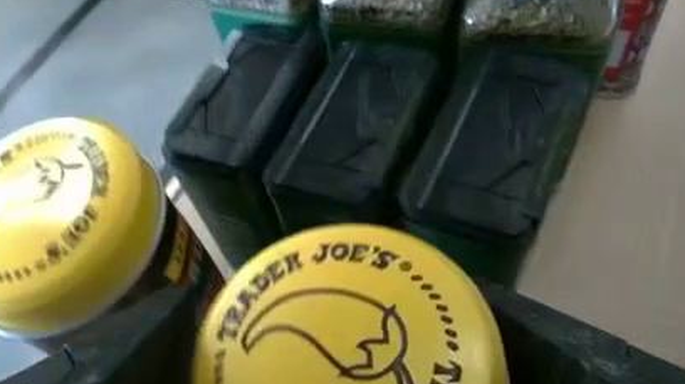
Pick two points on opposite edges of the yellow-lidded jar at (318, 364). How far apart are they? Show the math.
Physical span ≈ 4.5 cm
Opposite edges: (193, 364), (506, 364)
Span in the image = 506 - 193 = 313 px
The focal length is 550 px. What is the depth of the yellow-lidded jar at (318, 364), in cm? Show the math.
Distance = focal length · physical span / span in the image = 550 · 4.5 / 313 = 7.9 cm
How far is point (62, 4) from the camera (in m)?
2.153
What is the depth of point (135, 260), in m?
0.112
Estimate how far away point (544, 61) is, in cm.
14.3
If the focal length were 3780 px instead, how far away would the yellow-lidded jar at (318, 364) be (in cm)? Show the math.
Distance = focal length · physical span / span in the image = 3780 · 4.5 / 313 = 54.3 cm
